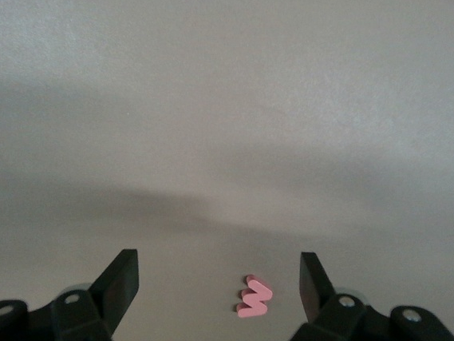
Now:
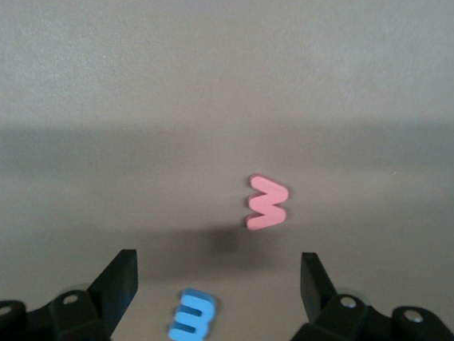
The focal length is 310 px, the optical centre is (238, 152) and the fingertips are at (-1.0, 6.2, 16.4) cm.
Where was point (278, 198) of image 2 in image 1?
[265, 297]
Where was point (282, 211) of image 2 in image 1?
[265, 307]
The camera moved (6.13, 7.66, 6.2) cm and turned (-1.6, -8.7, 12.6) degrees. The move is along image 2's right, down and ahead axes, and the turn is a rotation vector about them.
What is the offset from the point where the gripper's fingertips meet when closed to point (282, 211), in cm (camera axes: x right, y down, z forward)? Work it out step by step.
Match in image 1: (265, 307)
Lens distortion: small
With the camera's turn undone = (265, 307) rotated by (1.6, 8.7, -12.6) degrees = (346, 286)
Disparity in y = 286 - 211 = 75 px
Pixels from centre = 286 - 152 = 134 px
Depth = (focal length · move down - pixels from centre · move ahead) / disparity = (310 · 7.66 - 134 · 6.2) / 75 = (2374.6 - 830.8) / 75 = 1543.8 / 75 = 20.6 cm
Right of the camera = (x - centre x) · depth / focal length = (282 - 238) · 20.6 / 310 = 2.9 cm
Down from the camera = (y - centre y) · depth / focal length = (211 - 152) · 20.6 / 310 = 3.9 cm
Offset = (right, down, depth) - fingertips = (2.9, 3.9, 20.6) - (-1.0, 6.2, 16.4) = (3.9, -2.3, 4.2) cm
If I closed now, would that point be between the fingertips? no
